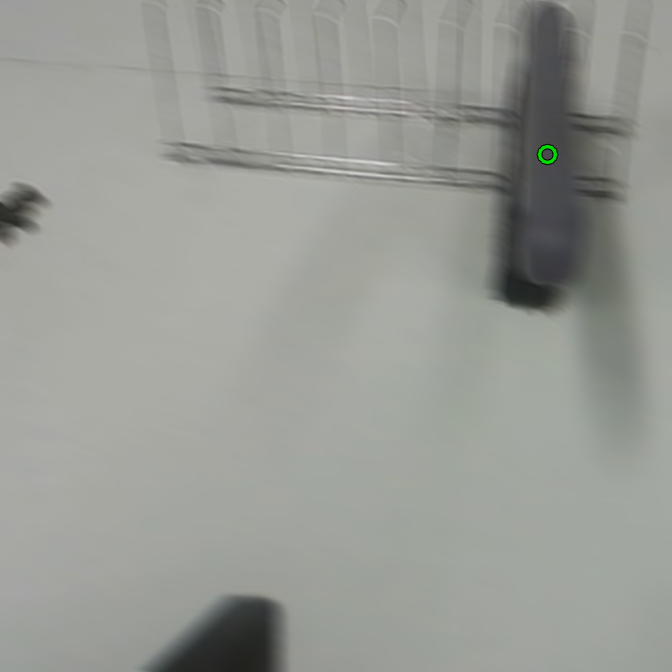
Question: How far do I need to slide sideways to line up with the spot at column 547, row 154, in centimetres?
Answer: 3.3 centimetres right

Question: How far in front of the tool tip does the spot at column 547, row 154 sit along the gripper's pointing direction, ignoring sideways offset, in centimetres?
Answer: 33.4 centimetres

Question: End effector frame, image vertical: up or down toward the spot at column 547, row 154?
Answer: up

